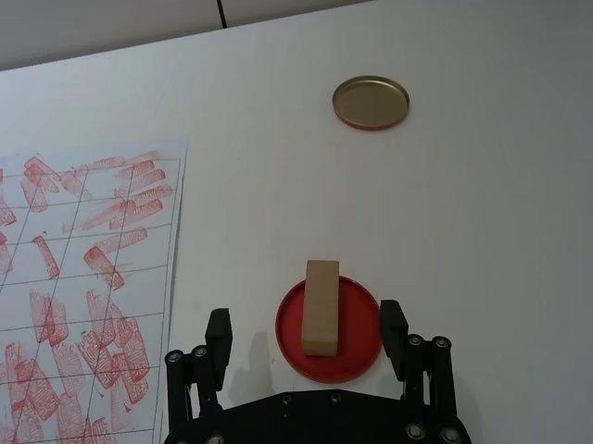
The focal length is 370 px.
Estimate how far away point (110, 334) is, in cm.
22.9
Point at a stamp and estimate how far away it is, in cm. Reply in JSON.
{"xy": [321, 308], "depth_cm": 19.4}
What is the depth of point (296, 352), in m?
0.211
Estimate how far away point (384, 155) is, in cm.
29.0
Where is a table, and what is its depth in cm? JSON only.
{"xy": [482, 232], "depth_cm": 24.9}
